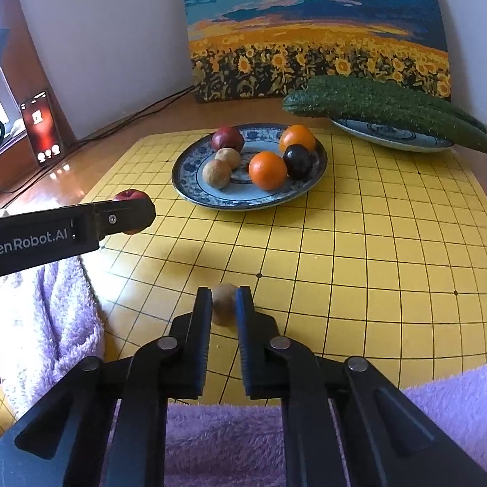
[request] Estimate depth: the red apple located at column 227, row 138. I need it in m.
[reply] 0.24 metres
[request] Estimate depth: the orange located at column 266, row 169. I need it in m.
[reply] 0.19 metres
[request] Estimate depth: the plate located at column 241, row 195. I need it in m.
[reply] 0.21 metres
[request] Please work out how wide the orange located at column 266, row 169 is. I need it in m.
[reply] 0.03 metres
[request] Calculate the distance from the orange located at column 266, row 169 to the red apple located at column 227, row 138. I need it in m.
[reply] 0.07 metres
